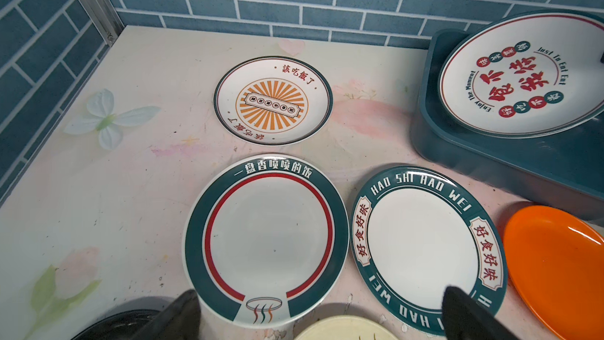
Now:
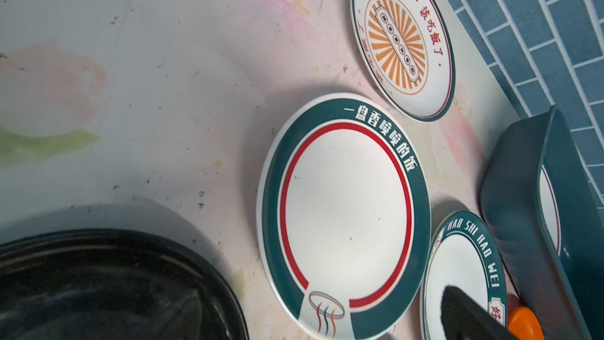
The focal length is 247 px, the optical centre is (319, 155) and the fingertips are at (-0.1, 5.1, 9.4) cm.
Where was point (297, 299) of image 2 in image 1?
[234, 309]
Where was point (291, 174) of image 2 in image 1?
[210, 236]
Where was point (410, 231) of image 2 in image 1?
[329, 216]
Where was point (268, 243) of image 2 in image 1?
[200, 286]
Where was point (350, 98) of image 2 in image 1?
[234, 166]
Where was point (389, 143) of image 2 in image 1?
[284, 170]
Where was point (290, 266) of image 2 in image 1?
[225, 291]
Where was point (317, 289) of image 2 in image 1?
[253, 297]
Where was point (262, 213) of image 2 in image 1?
[187, 269]
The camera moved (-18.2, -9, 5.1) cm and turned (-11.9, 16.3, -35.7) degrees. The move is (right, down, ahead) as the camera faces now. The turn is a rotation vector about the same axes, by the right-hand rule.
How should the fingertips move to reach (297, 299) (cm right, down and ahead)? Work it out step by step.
Match in image 1: (234, 309)
Lens distortion: small
Corrected for the turn = (234, 309) rotated by (11.9, -16.3, 35.7) degrees = (87, 164)
Disparity in x = 87 − 297 = -210 px
Pixels from centre = 87 − 319 = -232 px
Depth = (focal length × move right − pixels from centre × move ahead) / disparity = (247 × (-18.2) − (-232) × 5.1) / (-210) = (-4495.4 − (-1183.2)) / (-210) = -3312.2 / (-210) = 15.8 cm
Right of the camera ≈ -1.4 cm
Down from the camera ≈ 8.5 cm
Offset = (right, down, depth) − fingertips = (-1.4, 8.5, 15.8) − (-0.1, 5.1, 9.4) = (-1.3, 3.4, 6.4) cm
Between the fingers? no
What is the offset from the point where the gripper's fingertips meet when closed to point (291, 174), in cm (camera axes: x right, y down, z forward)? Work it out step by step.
Match in image 1: (210, 236)
Lens distortion: small
Corrected for the turn = (210, 236) rotated by (11.9, -16.3, 35.7) degrees = (100, 79)
Disparity in x = 100 − 291 = -191 px
Pixels from centre = 100 − 319 = -219 px
Depth = (focal length × move right − pixels from centre × move ahead) / disparity = (247 × (-18.2) − (-219) × 5.1) / (-191) = (-4495.4 − (-1116.9)) / (-191) = -3378.5 / (-191) = 17.7 cm
Right of the camera = (x − centre x) × depth / focal length = (291 − 319) × 17.7 / 247 = -2.0 cm
Down from the camera = (y − centre y) × depth / focal length = (174 − 155) × 17.7 / 247 = 1.4 cm
Offset = (right, down, depth) − fingertips = (-2.0, 1.4, 17.7) − (-0.1, 5.1, 9.4) = (-1.9, -3.7, 8.3) cm
Between the fingers? no
